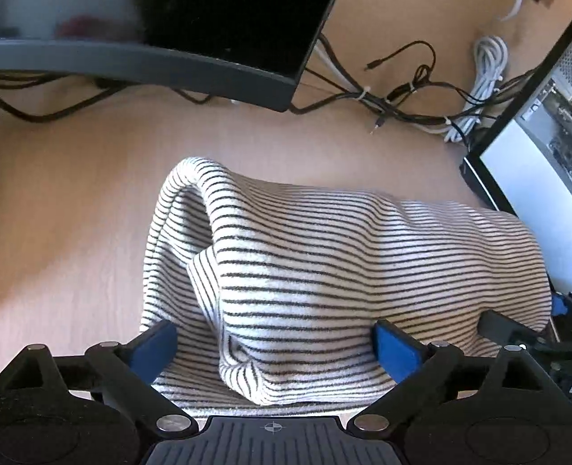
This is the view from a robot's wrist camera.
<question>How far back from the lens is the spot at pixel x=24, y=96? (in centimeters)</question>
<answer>20.3 cm</answer>
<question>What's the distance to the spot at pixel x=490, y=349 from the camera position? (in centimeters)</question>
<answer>18.5 cm</answer>
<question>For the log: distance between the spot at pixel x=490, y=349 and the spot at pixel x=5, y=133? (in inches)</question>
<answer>15.0 in</answer>
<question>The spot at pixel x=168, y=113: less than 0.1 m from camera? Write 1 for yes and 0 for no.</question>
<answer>0</answer>
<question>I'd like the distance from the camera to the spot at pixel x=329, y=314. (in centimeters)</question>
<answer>12.5 cm</answer>
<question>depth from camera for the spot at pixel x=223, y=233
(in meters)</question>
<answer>0.116 m</answer>
